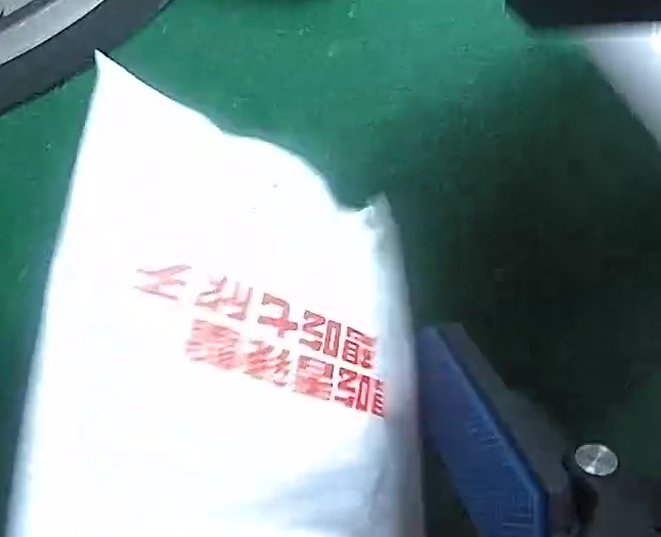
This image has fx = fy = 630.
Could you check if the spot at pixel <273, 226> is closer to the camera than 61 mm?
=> No
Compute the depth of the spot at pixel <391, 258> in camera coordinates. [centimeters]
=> Roughly 14.0 cm.
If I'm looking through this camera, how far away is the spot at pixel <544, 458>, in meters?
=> About 0.083 m.
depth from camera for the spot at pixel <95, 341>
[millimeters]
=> The spot at pixel <95, 341> sits about 101 mm away.
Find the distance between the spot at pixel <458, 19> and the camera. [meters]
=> 0.178 m.
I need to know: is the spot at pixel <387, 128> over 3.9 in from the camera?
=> Yes
